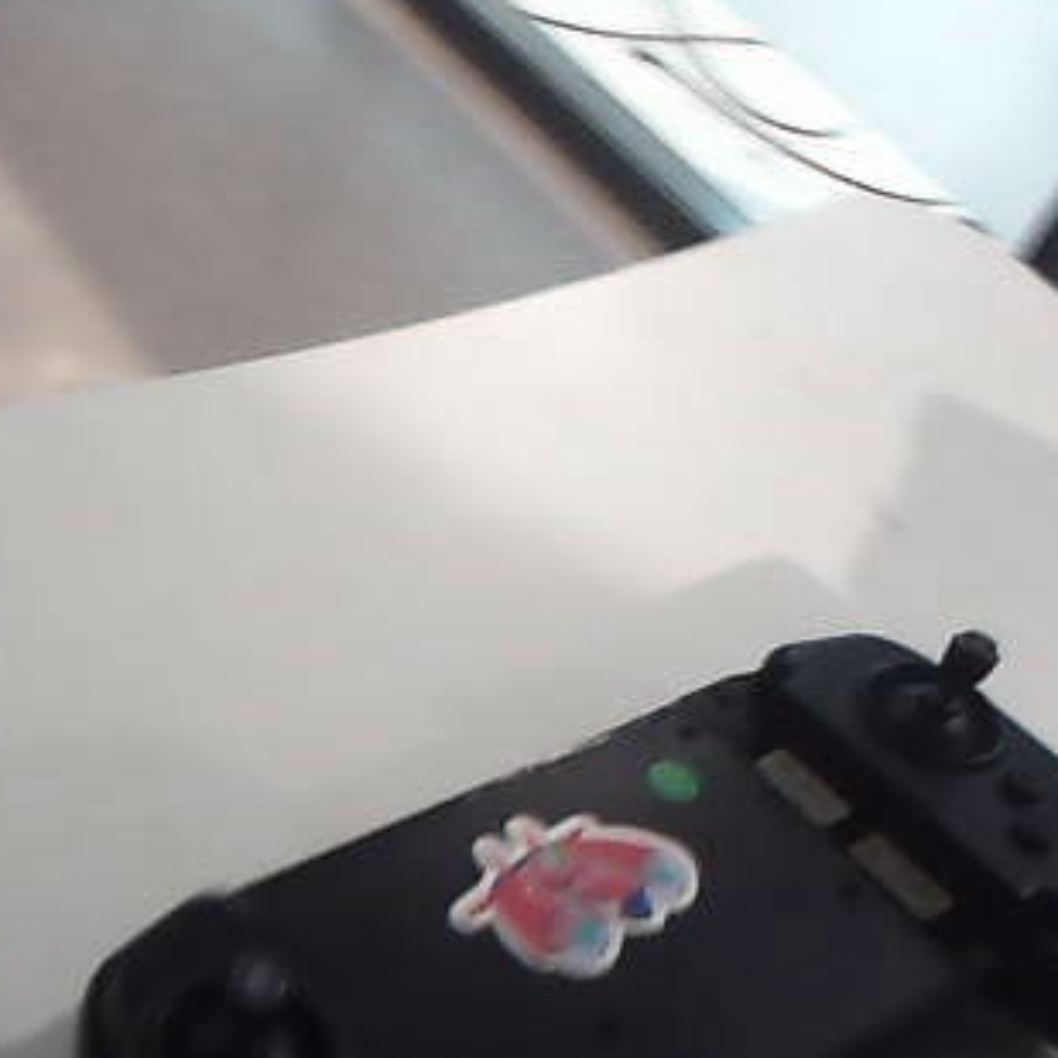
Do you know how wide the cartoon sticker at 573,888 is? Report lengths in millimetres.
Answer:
37 mm
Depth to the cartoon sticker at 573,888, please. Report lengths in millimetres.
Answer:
288 mm
